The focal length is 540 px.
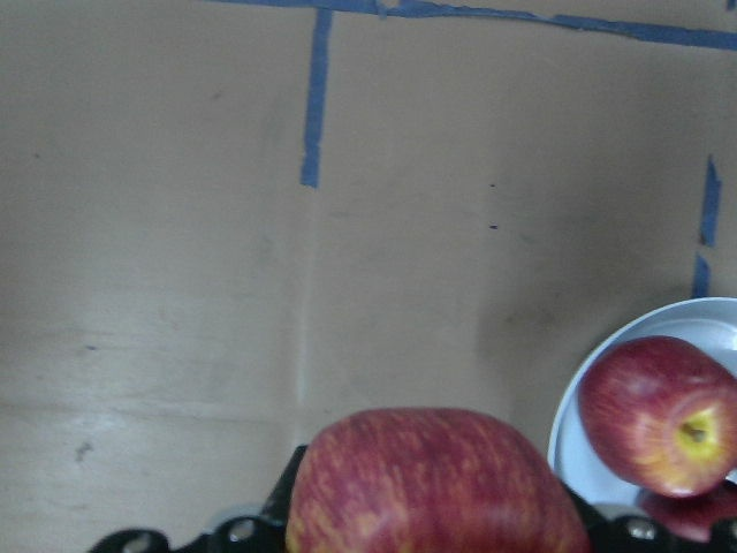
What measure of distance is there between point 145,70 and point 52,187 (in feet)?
0.27

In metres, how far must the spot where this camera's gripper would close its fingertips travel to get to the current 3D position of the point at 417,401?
0.16

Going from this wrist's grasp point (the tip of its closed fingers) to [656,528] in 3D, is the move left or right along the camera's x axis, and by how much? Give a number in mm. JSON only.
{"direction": "right", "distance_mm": 48}

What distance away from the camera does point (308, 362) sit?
1.023 feet

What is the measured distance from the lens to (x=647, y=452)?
24.9 cm

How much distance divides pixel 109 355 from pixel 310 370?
0.377 ft

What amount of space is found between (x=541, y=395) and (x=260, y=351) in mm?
168

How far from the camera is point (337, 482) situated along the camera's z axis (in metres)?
0.11

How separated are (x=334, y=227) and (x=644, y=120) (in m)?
0.19

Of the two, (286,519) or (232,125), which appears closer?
(286,519)

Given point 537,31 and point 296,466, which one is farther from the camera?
point 537,31

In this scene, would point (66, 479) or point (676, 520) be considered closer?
point (676, 520)

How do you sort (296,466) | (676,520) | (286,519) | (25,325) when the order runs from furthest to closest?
(25,325) > (676,520) > (296,466) > (286,519)

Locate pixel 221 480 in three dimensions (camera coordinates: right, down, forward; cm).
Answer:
(-8.8, 11.9, 31.5)

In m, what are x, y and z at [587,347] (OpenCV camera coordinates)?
(0.129, 0.041, 0.317)

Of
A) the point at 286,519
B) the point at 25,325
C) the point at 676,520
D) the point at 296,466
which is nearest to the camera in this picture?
the point at 286,519

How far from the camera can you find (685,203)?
1.028 ft

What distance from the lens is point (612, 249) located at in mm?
314

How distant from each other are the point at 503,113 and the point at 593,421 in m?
0.17

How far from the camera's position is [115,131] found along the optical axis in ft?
0.97

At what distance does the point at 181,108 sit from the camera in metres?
0.30

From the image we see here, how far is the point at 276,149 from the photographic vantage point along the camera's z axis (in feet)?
0.99

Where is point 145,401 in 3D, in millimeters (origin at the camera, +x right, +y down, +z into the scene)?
(-130, 71, 309)

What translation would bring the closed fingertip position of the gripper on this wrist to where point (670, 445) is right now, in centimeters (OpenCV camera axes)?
(12.7, 2.0, 8.7)

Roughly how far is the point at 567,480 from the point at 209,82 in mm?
308

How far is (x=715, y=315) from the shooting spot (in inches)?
11.98

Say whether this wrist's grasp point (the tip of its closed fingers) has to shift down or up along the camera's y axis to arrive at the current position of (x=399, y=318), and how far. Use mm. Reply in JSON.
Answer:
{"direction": "up", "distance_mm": 34}
